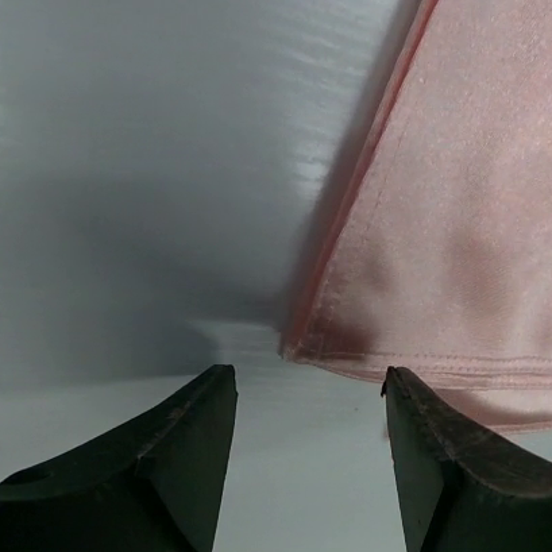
gripper pushed 0.02 m where it points... still short of the cloth at pixel (540, 246)? Answer yes or no. Answer: yes
how far is the cloth at pixel (540, 246) off the gripper centerline, left or right? Answer: 0.072 m to the right or so.
